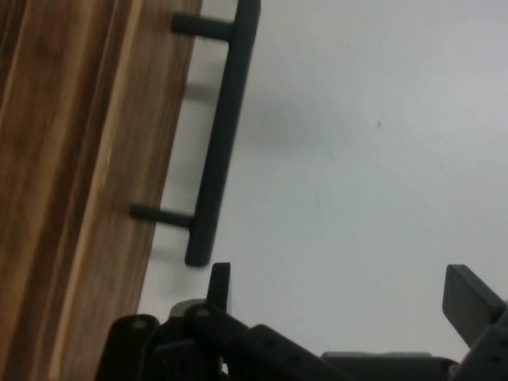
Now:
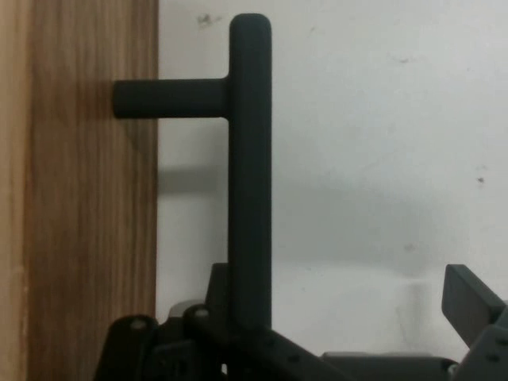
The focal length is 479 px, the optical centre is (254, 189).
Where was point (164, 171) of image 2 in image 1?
[188, 85]
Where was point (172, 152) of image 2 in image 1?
[197, 74]
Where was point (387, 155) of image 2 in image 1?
[328, 99]
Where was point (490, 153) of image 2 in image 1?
[388, 109]
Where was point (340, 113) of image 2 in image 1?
[305, 70]
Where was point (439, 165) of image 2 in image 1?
[357, 111]
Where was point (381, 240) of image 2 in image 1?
[313, 149]
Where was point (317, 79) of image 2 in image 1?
[295, 47]
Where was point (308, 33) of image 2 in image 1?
[295, 18]
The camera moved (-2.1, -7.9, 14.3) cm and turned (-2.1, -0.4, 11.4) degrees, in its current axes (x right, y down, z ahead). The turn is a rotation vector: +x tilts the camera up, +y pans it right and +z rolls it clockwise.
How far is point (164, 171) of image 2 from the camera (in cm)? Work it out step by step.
Match in image 1: (188, 85)
Lens distortion: small
With the camera's turn undone = (188, 85) rotated by (2.1, 0.4, -11.4) degrees = (170, 82)
Shift in y = 82 - 171 = -89 px
Pixels from centre = 82 - 189 = -107 px
Depth = (focal length × move down - pixels from centre × move ahead) / shift = (479 × (-7.9) - (-107) × 14.3) / (-89) = (-3784.1 - (-1530.1)) / (-89) = -2254 / (-89) = 25.3 cm
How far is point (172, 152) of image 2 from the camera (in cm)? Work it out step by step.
Match in image 1: (197, 74)
Lens distortion: small
With the camera's turn undone = (197, 74) rotated by (2.1, 0.4, -11.4) degrees = (176, 69)
Shift in y = 69 - 152 = -83 px
Pixels from centre = 69 - 189 = -120 px
Depth = (focal length × move down - pixels from centre × move ahead) / shift = (479 × (-7.9) - (-120) × 14.3) / (-83) = (-3784.1 - (-1716)) / (-83) = -2068.1 / (-83) = 24.9 cm
